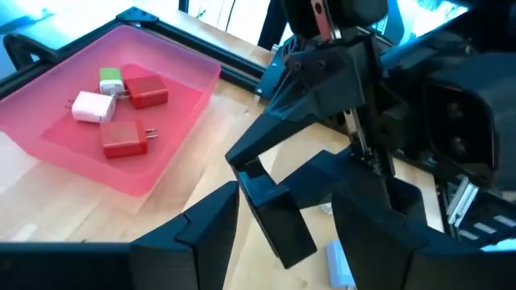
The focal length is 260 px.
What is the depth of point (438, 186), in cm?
52.3
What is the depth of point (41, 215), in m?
0.293
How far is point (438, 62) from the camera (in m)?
0.133
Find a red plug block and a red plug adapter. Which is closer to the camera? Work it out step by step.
Red plug block: pixel (147, 91), depth ≈ 41.6 cm
Red plug adapter: pixel (124, 137), depth ≈ 35.3 cm
Compare the depths: 35.3 < 41.6
Answer: red plug adapter
